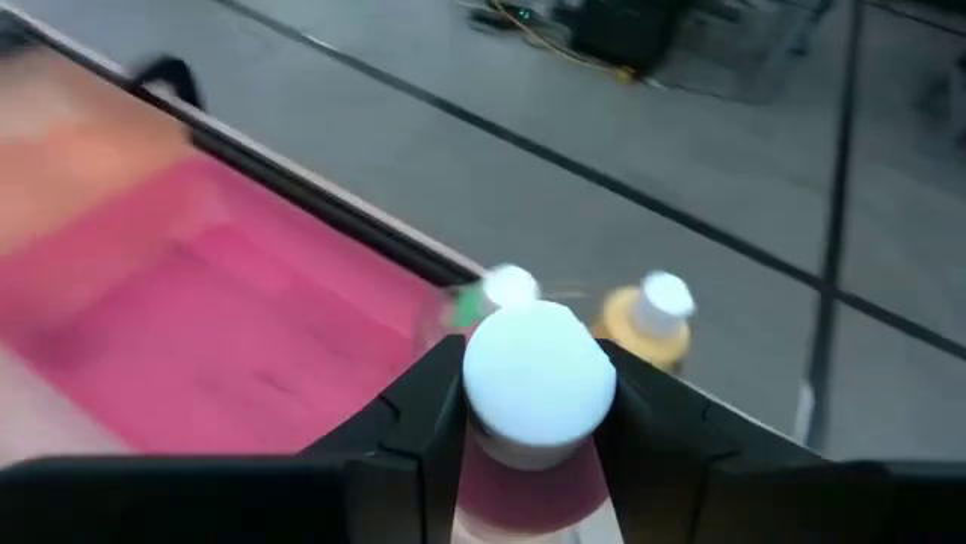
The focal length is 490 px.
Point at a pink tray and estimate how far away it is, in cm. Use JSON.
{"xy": [213, 319], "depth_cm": 38.8}
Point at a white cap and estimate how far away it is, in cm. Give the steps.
Pixel: (666, 302)
Endpoints: (656, 335), (674, 276)
Apparent size = √((674 - 656)² + (335 - 276)²) = 62 px
Physical size ≈ 3.3 cm
Depth = focal length · physical size / apparent size = 490 · 3.3 / 62 = 26.1 cm
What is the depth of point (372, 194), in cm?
175.3
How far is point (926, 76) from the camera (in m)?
3.219
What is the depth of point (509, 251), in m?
1.691
